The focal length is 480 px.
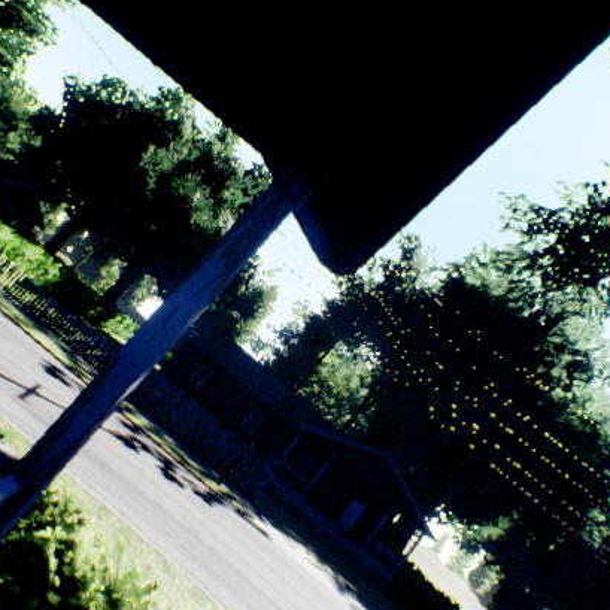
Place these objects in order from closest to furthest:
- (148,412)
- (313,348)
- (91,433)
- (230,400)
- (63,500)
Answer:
(91,433), (63,500), (148,412), (230,400), (313,348)

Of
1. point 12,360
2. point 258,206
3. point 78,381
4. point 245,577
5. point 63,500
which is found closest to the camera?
point 258,206

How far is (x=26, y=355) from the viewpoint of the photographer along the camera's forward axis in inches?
553

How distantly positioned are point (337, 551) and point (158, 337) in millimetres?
29224

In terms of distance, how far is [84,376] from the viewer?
17311 mm

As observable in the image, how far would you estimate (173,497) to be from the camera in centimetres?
1255

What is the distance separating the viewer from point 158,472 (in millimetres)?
13715

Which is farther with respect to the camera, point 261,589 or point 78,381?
point 78,381

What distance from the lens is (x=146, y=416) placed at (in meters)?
19.8

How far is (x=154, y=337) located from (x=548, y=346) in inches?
2062

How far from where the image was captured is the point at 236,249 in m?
2.94

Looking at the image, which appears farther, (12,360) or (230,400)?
(230,400)

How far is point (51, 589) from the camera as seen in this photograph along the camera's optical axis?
4075mm

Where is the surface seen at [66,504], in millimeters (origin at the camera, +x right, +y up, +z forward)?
(-2904, -2440, 5456)

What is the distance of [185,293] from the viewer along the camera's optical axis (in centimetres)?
284

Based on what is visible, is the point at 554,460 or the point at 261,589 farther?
the point at 554,460

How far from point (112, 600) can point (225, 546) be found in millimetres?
8488

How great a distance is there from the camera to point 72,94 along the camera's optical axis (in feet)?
200

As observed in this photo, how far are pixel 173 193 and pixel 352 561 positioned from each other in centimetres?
2943

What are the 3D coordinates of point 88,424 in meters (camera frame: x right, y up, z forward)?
(-1.24, -0.69, 2.61)

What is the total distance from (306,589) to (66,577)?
39.9ft

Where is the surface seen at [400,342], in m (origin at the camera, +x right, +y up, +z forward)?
(10.81, -4.50, 55.45)

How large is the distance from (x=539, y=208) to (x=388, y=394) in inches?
1309
